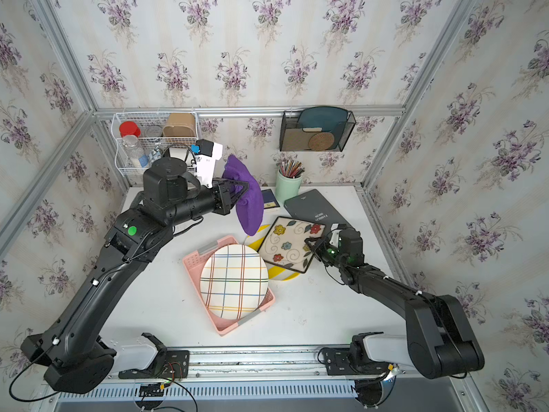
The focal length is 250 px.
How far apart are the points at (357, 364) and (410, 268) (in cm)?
49.9
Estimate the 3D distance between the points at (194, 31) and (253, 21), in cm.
18.9
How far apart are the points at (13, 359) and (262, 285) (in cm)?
68.9
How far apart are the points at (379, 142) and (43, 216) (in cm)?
128.3
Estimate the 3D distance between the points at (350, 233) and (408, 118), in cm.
59.4
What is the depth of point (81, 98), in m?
0.897
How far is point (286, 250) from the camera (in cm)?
91.4
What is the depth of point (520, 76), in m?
0.609
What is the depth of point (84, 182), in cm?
95.0
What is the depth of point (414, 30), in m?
0.788
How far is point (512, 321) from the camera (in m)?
0.626
